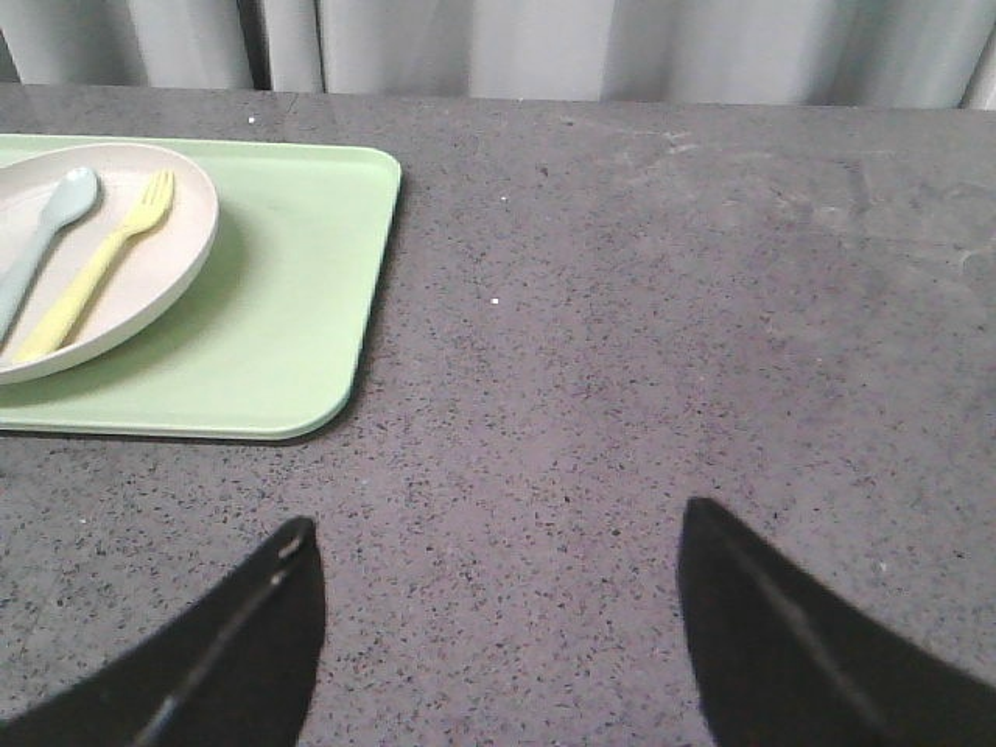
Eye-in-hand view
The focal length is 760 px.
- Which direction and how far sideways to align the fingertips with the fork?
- 24.7 centimetres left.
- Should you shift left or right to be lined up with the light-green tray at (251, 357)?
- Left.
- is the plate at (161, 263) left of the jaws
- Yep.
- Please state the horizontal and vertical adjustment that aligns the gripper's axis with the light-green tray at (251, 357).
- 13.5 centimetres left and 7.5 centimetres down.
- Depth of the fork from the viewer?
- 41.9 centimetres.
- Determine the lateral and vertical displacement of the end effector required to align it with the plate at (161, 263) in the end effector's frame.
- 20.9 centimetres left and 4.2 centimetres down.
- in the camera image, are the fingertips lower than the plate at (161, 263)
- Yep.
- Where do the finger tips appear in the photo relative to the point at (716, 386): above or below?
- Below.
